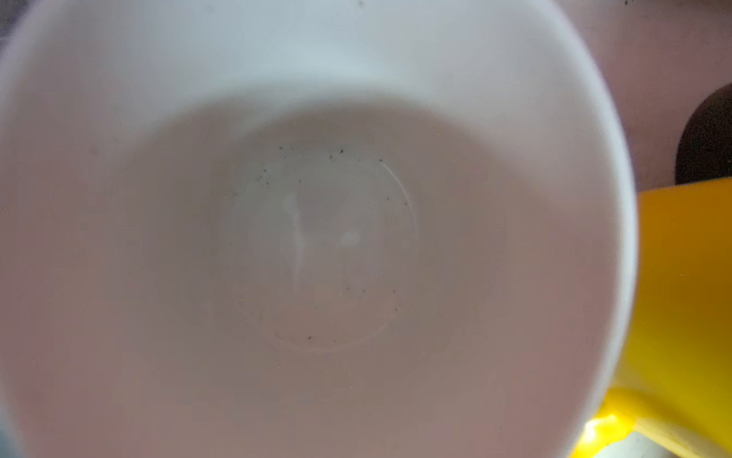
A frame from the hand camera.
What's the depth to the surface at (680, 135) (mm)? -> 159 millimeters.
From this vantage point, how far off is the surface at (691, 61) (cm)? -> 16.1 centimeters from the camera.
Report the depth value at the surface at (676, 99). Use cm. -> 15.9 centimeters from the camera.
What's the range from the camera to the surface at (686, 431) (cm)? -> Depth: 9.1 centimeters.
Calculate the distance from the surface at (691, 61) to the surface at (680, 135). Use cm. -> About 3.0 centimeters, straight-line.
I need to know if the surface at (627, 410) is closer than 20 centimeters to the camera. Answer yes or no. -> Yes
